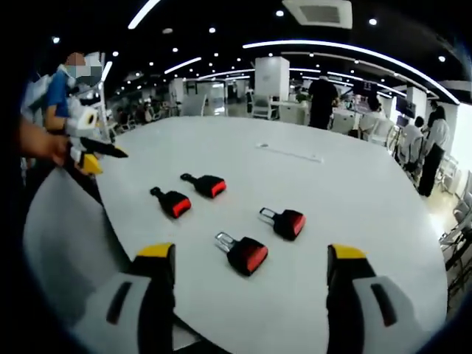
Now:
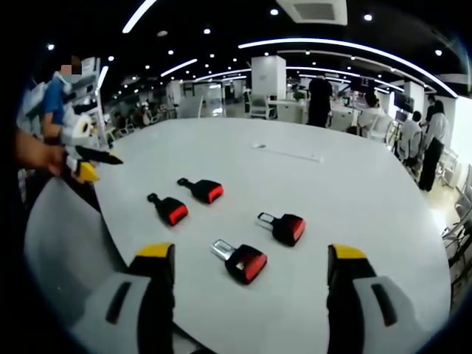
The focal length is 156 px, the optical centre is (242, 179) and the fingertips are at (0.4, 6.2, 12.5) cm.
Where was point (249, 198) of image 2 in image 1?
[251, 194]
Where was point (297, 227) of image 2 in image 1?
[297, 222]
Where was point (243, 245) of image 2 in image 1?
[245, 238]
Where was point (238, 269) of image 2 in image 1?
[240, 261]
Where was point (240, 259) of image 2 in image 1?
[242, 252]
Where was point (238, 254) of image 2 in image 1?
[240, 247]
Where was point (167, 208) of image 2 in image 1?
[170, 201]
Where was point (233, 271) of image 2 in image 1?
[235, 262]
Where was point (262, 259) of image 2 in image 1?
[263, 251]
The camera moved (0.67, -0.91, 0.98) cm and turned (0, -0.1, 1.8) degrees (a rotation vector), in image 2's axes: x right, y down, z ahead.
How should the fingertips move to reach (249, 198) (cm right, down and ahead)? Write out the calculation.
In image 1: (251, 194)
Lens distortion: small
Corrected for the turn = (251, 194) rotated by (0, 0.1, -1.8) degrees = (252, 194)
Shift in y = 194 - 198 = -4 px, too small to triangulate
Estimated depth ≈ 36.3 cm
Right of the camera = (x - centre x) * depth / focal length = (249 - 242) * 36.3 / 156 = 1.6 cm
Down from the camera = (y - centre y) * depth / focal length = (198 - 179) * 36.3 / 156 = 4.4 cm
Offset = (right, down, depth) - fingertips = (1.6, 4.4, 36.3) - (0.4, 6.2, 12.5) = (1.2, -1.8, 23.8) cm
Between the fingers? no
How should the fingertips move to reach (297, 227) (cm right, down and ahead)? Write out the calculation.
In image 1: (297, 222)
Lens distortion: small
Corrected for the turn = (297, 222) rotated by (0, 0.1, -1.8) degrees = (299, 220)
Shift in y = 220 - 227 = -7 px, too small to triangulate
Estimated depth ≈ 24.3 cm
Right of the camera ≈ 9.3 cm
Down from the camera ≈ 8.1 cm
Offset = (right, down, depth) - fingertips = (9.3, 8.1, 24.3) - (0.4, 6.2, 12.5) = (8.9, 1.9, 11.8) cm
Between the fingers? no
